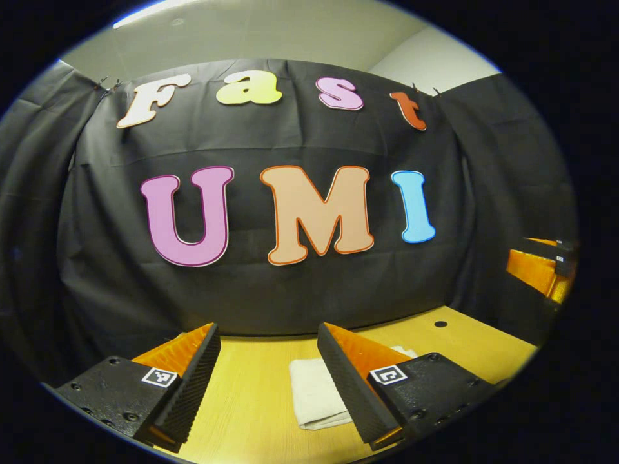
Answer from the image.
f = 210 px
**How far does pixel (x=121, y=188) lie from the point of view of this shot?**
Somewhere near 37.0 centimetres.

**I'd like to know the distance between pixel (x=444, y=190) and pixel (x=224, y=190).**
Close to 69.3 centimetres.

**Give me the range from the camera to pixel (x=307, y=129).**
Depth: 46.6 centimetres.

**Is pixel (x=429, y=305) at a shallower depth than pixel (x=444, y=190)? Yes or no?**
no

